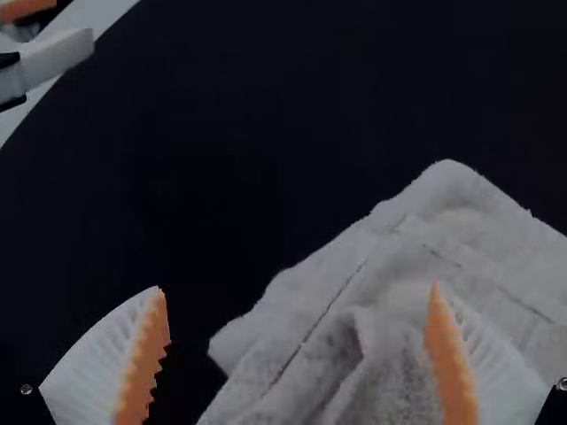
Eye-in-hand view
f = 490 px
Find the black mat. Give the pixel, then the depth in mm. (176, 158), 300 mm
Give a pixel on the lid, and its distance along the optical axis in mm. Lid not visible.
Do you see a pale towel anywhere? Yes or no? Yes.
